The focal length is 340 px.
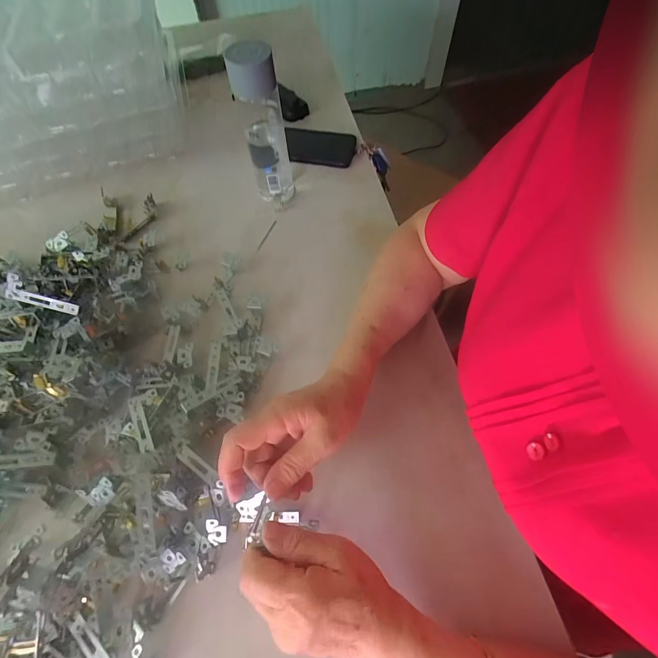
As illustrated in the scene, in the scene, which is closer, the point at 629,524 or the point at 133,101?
the point at 629,524

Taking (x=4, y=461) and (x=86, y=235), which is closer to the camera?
(x=4, y=461)

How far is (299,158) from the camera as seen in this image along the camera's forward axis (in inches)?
23.45

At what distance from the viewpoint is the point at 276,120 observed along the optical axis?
1.615 ft

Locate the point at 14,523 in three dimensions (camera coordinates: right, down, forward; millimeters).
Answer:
(-342, 211, 369)

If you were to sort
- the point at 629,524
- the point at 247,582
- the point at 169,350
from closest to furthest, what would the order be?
the point at 629,524, the point at 247,582, the point at 169,350

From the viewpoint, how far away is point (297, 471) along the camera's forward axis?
28.4cm

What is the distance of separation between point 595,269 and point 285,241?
0.396 metres

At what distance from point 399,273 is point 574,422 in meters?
0.219

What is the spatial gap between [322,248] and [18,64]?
44.1cm

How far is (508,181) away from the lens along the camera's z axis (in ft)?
0.896

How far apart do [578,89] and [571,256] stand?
3.77 inches

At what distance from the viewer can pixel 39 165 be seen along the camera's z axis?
0.544 m

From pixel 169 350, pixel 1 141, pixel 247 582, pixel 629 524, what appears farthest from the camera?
pixel 1 141

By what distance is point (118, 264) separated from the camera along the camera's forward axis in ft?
1.600

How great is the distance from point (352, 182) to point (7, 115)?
49.7cm

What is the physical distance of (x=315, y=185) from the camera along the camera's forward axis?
578 mm

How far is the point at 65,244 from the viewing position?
46.1cm

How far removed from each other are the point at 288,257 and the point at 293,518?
0.346 metres

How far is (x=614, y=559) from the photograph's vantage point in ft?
0.633

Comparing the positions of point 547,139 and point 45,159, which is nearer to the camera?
point 547,139

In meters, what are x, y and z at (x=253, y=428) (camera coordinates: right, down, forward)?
(-0.063, 0.082, 0.282)

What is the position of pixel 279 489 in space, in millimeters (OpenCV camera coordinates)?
(-41, 132, 279)
